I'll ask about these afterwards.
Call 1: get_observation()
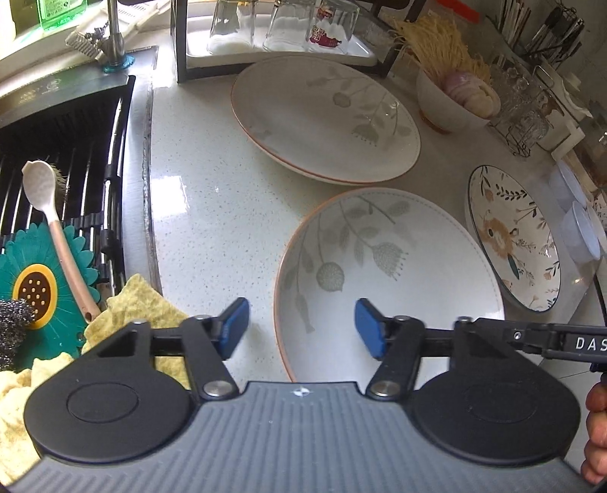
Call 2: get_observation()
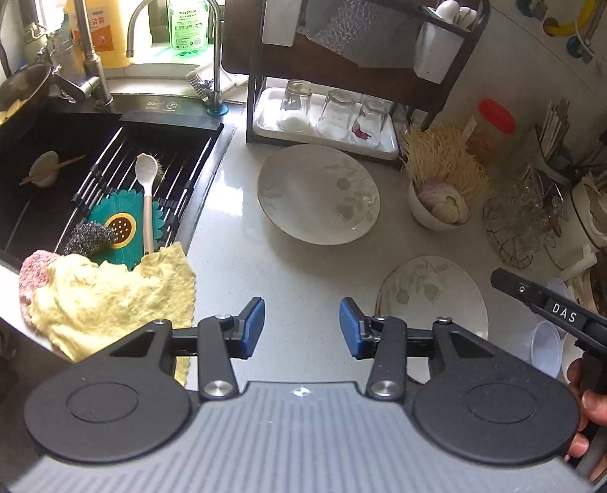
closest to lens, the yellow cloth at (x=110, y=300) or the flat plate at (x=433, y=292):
The yellow cloth
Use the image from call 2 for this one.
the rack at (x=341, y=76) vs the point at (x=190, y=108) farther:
The point at (x=190, y=108)
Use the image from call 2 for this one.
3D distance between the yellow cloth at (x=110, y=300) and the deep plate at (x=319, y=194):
343 mm
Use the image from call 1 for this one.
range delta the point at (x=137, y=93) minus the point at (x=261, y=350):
73 mm
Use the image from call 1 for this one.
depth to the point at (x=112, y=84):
241 mm
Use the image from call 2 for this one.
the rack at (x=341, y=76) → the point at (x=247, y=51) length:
165 mm
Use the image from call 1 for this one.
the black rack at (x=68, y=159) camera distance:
257 mm
